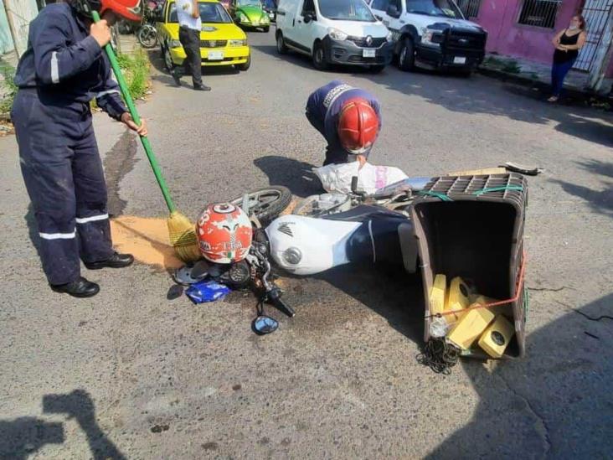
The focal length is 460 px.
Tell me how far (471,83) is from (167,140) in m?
8.28

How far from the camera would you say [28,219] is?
13.4 ft

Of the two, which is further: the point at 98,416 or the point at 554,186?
the point at 554,186

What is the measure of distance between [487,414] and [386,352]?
0.64 meters

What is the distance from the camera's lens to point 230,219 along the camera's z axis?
295 cm

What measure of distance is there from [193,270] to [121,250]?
0.93 m

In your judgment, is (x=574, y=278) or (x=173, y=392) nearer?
(x=173, y=392)

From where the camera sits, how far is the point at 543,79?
11648mm

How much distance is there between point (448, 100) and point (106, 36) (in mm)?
7978

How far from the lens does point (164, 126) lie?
6949 millimetres

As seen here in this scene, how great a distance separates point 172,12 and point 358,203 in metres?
9.66

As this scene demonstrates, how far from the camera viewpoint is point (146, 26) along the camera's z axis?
14703mm

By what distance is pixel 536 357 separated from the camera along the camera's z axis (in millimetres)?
2752

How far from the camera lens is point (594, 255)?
3.91 metres

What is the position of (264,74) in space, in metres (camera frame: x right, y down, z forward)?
(-1.04, -3.84, 11.24)

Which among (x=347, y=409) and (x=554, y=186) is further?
(x=554, y=186)

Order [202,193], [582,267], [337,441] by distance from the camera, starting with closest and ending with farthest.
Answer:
[337,441], [582,267], [202,193]

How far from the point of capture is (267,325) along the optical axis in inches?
113

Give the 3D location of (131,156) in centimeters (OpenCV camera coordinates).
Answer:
(-221, -93, 574)

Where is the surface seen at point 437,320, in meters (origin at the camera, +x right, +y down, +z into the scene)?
(0.78, 0.54, 2.71)

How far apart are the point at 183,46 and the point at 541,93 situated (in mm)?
8134

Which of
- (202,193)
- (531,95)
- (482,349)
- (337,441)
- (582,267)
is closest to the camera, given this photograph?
(337,441)

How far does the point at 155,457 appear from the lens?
6.83 ft
